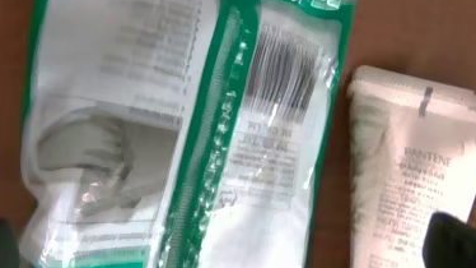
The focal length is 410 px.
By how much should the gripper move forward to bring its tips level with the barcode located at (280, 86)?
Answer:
roughly 9.4 centimetres
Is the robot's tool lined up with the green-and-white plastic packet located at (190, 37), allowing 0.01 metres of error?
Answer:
no
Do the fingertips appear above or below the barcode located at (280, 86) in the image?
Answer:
below
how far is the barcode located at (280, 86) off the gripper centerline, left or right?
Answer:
right by 2.5 centimetres
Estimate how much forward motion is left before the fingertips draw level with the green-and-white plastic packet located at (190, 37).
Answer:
roughly 8.3 centimetres
